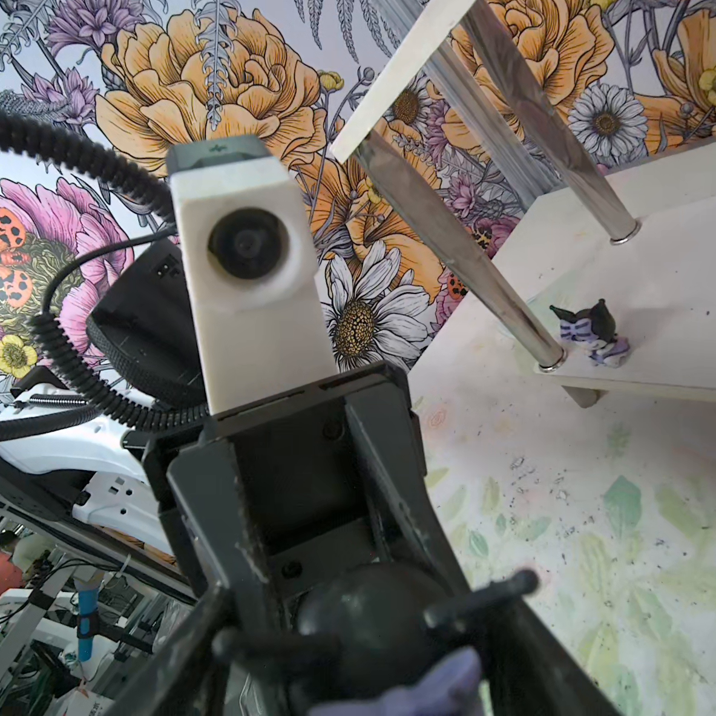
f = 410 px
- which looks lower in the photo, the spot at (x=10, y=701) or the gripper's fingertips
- The spot at (x=10, y=701) is lower in the photo.
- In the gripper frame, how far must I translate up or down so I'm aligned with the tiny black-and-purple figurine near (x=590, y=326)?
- The gripper should go 29 mm down.
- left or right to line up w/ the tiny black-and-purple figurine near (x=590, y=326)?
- Confirmed: right.
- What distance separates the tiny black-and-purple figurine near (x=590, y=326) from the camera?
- I'd say 330 mm.
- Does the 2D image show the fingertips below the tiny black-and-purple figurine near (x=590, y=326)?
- Yes.
